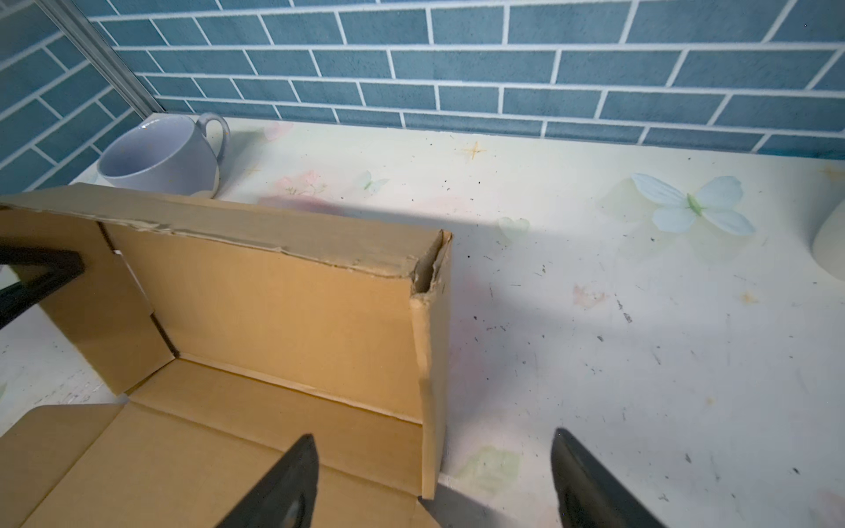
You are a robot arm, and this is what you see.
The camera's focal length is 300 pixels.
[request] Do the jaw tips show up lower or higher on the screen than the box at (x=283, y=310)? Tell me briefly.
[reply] In the photo, the jaw tips appear lower than the box at (x=283, y=310).
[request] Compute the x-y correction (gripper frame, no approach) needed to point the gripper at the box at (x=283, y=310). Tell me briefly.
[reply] Go 10.6 centimeters to the left and 3.1 centimeters down.
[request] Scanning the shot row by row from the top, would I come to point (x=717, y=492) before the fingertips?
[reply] No.
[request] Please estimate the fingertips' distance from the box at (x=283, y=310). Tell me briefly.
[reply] roughly 16.2 centimeters
